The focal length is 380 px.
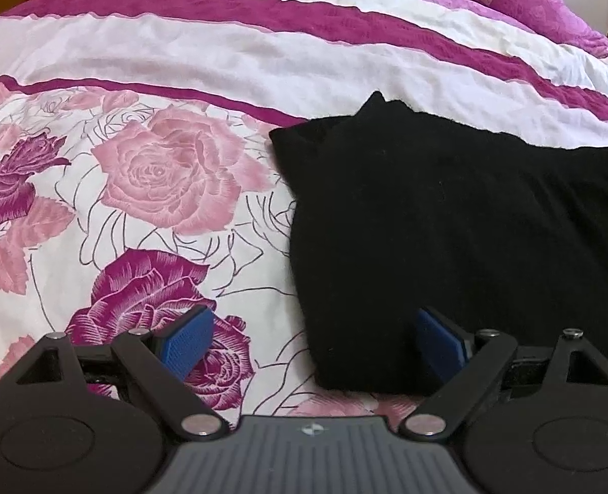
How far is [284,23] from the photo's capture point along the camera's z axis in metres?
0.44

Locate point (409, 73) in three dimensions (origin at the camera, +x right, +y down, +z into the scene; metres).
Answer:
(0.110, -0.181, 0.357)

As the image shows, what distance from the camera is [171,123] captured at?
0.850 feet

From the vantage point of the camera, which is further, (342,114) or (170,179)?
(342,114)

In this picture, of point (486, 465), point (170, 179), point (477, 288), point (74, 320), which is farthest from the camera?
point (170, 179)

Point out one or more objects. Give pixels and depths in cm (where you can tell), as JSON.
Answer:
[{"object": "flowered bedspread", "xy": [153, 57], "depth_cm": 30.9}, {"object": "black garment", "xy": [493, 230]}]

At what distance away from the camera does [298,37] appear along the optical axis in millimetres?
384

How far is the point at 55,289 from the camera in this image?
0.16 meters

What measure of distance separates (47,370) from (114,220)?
12.7 cm

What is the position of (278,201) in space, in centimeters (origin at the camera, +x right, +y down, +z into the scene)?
(-1.6, -2.8, 23.1)

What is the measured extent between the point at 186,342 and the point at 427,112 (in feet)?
0.95

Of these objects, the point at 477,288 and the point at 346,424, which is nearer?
the point at 346,424

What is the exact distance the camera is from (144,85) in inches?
11.34

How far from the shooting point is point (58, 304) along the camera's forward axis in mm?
158

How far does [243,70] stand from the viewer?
317mm

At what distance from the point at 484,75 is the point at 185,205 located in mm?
402

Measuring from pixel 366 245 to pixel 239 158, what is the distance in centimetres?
10.6

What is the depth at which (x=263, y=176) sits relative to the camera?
242mm
